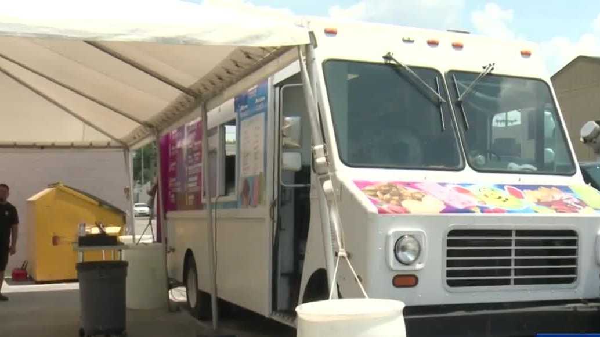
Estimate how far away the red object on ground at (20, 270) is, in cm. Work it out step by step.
Endpoints: (24, 260), (24, 281)
Physical span ≈ 39.1 cm
Span in the image = 281 - 260 = 21 px
Focal length ≈ 720 px
Distance = focal length * physical span / span in the image = 720 * 39.1 / 21 = 1340.6 cm
